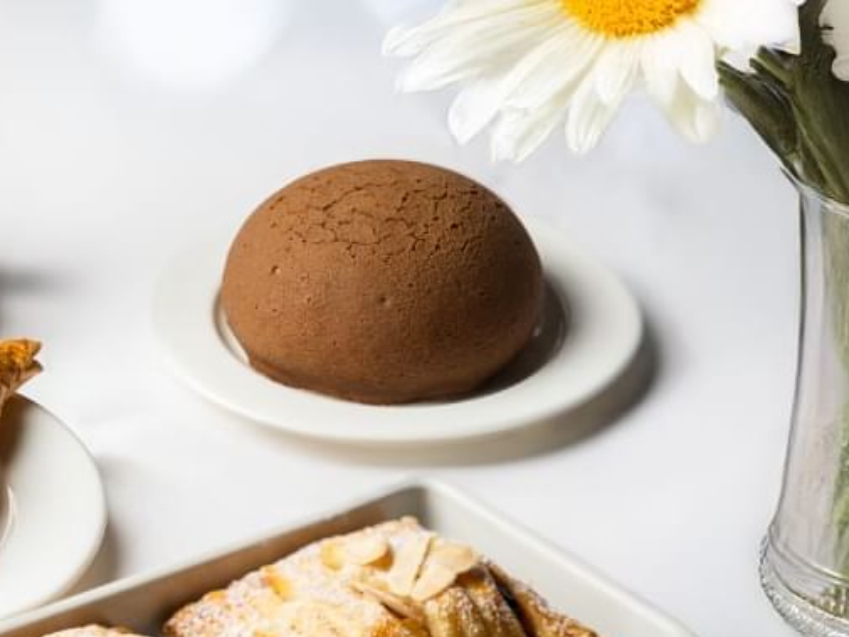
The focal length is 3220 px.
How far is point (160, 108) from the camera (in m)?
1.321
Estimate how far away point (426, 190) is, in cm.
108.6
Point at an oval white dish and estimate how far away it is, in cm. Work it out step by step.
Position in the image: (490, 412)
Opposite edges: (167, 362), (634, 355)
Size in the image = sqrt((634 - 167)^2 + (362 - 355)^2) = 467 px
True size: about 15.8 cm
Distance = focal length * true size / size in the image = 3220 * 15.8 / 467 = 108.9 cm
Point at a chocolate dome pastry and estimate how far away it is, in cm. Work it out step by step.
Position in the image: (384, 284)
Opposite edges: (222, 284), (542, 281)
Size in the image = sqrt((542 - 222)^2 + (284 - 281)^2) = 320 px
True size: about 10.7 cm
Distance = focal length * true size / size in the image = 3220 * 10.7 / 320 = 107.7 cm
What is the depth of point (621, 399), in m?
1.099
